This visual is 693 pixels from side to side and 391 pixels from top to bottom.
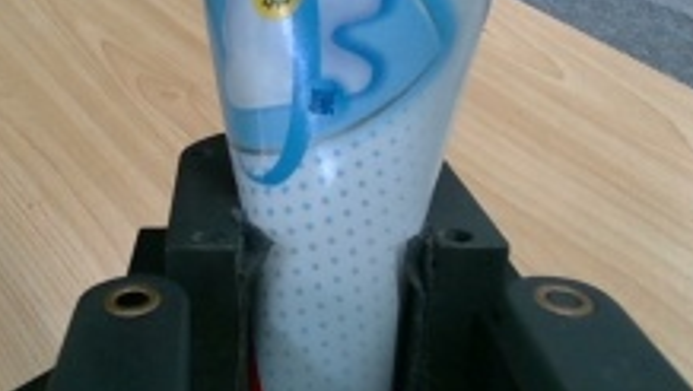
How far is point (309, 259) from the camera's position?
78 millimetres

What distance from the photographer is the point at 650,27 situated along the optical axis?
56.78 inches

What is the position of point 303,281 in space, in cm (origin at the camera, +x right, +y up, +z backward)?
(-0.5, -1.0, -7.8)

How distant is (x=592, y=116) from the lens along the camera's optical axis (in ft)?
1.178

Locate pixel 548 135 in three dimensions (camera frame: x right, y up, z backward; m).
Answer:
(0.095, 0.030, -0.348)

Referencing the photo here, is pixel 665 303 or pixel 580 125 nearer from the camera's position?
pixel 665 303

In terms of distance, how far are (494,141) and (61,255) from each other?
206 mm

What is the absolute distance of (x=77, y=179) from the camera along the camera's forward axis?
1.009 feet

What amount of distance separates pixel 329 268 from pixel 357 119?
0.68 inches

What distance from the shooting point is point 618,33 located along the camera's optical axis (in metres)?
1.422

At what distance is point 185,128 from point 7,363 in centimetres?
13.7

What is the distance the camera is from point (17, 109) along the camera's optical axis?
33.2 centimetres

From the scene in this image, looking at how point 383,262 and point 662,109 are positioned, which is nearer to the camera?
point 383,262

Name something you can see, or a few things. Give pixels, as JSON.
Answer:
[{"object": "tube", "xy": [332, 87]}]

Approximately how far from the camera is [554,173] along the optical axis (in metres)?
0.333

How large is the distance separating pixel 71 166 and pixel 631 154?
0.263 m

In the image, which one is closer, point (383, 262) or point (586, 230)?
point (383, 262)

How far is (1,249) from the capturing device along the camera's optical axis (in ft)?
0.920
